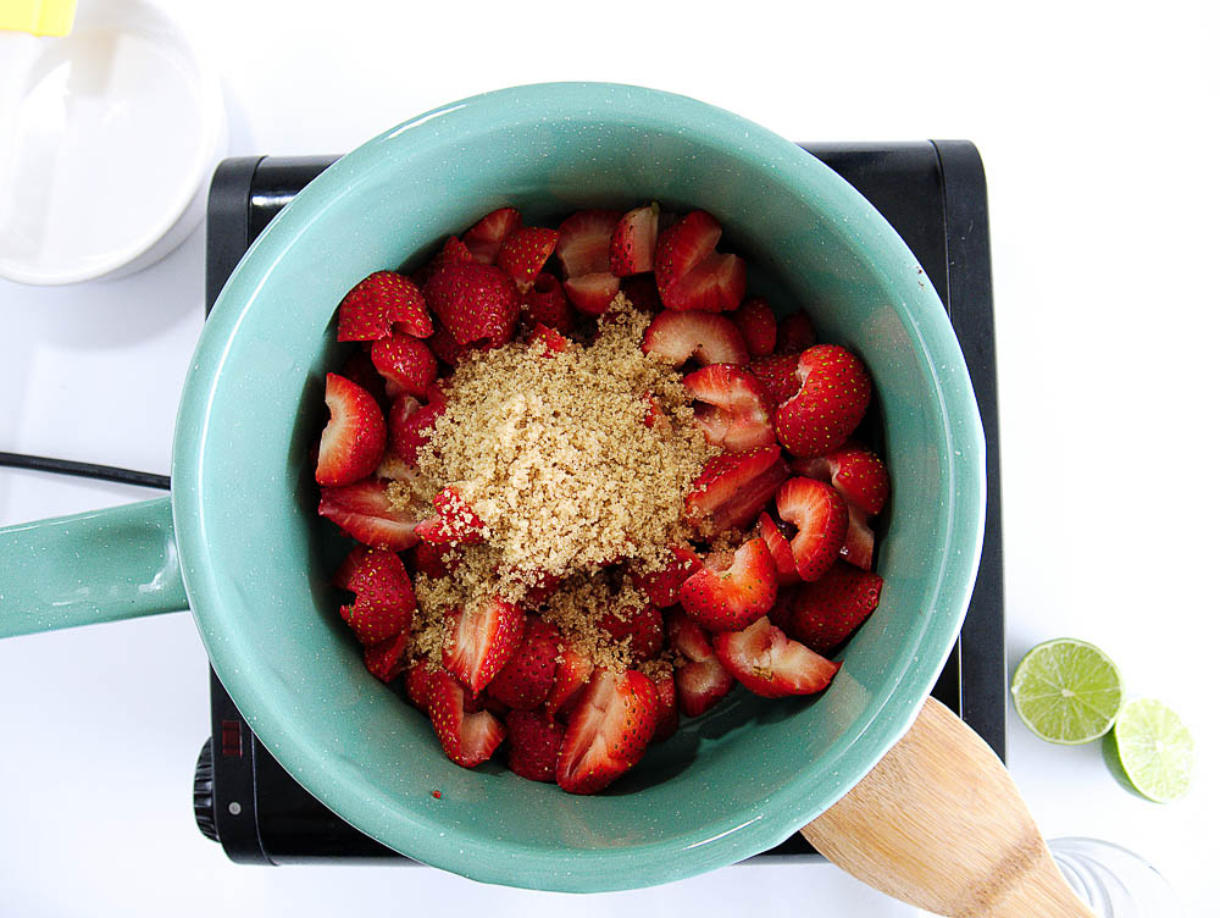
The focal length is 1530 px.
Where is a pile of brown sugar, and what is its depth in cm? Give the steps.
Location: (563, 477)
Opposite edges: (438, 657), (636, 313)
Apparent size = sqrt((636 - 438)^2 + (657 - 313)^2) = 397 px
True size ≈ 12.4 cm
Distance from the camera = focal length * true size / apparent size = 1530 * 12.4 / 397 = 47.8 cm
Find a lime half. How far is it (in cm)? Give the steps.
Location: (1068, 691)
Opposite edges: (1016, 670), (1118, 711)
Apparent size = sqrt((1118 - 1016)^2 + (711 - 670)^2) = 110 px
True size ≈ 4.1 cm
Distance from the camera = focal length * true size / apparent size = 1530 * 4.1 / 110 = 57.0 cm
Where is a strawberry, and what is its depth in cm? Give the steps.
Location: (772, 662)
Opposite edges: (713, 641), (830, 680)
Apparent size = sqrt((830 - 713)^2 + (680 - 641)^2) = 123 px
True size ≈ 3.8 cm
Distance from the camera = focal length * true size / apparent size = 1530 * 3.8 / 123 = 47.3 cm
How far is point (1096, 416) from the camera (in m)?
0.59
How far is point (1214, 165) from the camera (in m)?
0.59
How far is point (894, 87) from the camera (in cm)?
59.1
